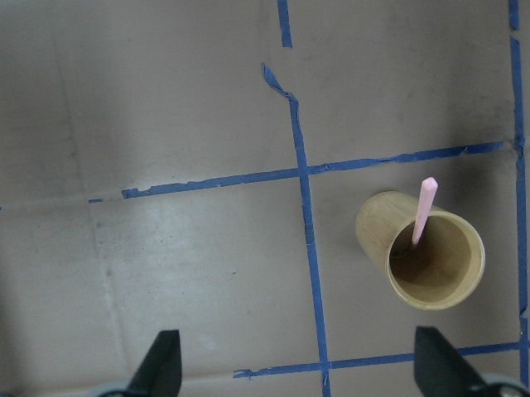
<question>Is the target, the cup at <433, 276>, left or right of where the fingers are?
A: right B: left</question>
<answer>A: right</answer>
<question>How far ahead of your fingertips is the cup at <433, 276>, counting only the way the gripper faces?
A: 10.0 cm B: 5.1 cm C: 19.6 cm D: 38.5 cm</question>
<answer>C: 19.6 cm</answer>
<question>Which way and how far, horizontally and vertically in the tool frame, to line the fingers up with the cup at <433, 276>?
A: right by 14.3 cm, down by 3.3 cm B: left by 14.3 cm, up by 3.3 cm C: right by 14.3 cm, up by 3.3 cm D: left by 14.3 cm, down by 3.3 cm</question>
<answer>A: right by 14.3 cm, down by 3.3 cm</answer>
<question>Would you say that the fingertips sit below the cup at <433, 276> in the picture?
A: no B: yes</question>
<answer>B: yes</answer>
